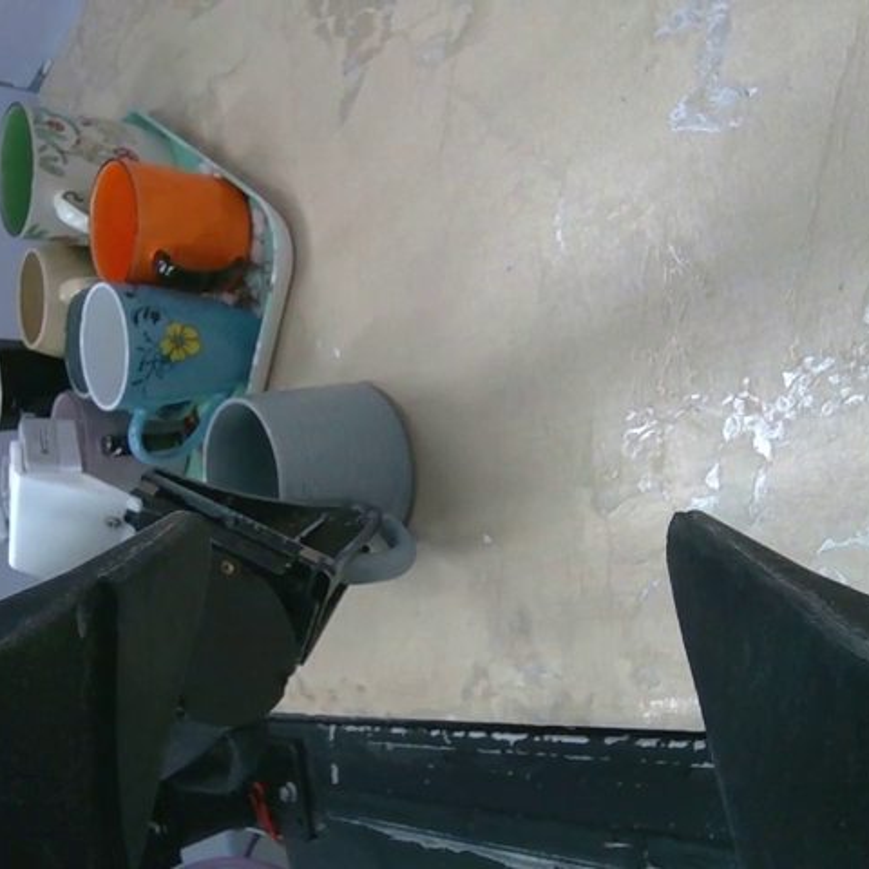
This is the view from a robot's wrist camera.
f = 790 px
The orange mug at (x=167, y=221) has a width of 8 cm.
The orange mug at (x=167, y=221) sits 51 cm from the camera.
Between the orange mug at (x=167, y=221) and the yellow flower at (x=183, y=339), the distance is 8 cm.
